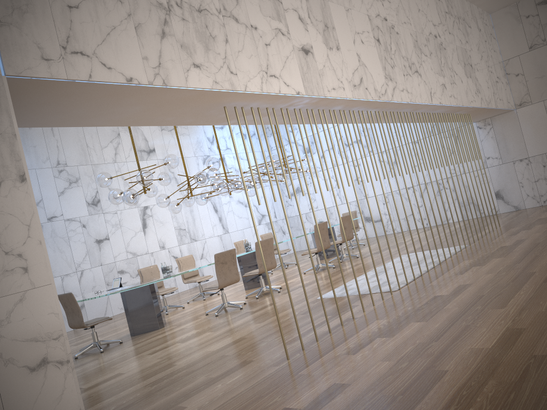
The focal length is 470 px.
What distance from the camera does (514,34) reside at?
11.7 meters

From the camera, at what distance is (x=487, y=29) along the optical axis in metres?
11.5

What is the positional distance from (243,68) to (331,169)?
11.4m

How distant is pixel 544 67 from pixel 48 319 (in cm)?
1231

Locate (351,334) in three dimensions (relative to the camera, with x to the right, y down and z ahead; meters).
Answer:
(0.77, 1.29, 4.72)

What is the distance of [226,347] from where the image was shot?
5.46m

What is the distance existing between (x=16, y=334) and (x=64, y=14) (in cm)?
205

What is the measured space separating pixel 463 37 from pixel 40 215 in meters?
9.92

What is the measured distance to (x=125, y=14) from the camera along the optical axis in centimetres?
351

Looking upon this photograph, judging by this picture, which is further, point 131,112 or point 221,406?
point 131,112

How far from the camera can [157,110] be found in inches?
167

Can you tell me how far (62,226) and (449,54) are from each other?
9.07 m

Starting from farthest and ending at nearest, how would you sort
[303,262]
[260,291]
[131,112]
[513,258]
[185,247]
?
[185,247], [303,262], [260,291], [513,258], [131,112]

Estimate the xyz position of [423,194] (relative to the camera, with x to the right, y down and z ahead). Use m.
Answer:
(4.35, -0.30, 13.71)

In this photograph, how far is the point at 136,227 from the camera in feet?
40.6

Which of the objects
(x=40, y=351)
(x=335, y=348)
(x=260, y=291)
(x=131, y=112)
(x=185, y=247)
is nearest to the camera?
(x=40, y=351)

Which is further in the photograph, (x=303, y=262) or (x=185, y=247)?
(x=185, y=247)

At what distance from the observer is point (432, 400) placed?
2.87 metres

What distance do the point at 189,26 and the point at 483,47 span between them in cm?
905

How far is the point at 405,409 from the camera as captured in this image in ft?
9.30

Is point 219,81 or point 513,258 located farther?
point 513,258

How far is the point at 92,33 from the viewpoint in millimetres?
3260

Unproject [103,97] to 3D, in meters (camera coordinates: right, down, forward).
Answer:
(-1.28, -0.81, 3.57)
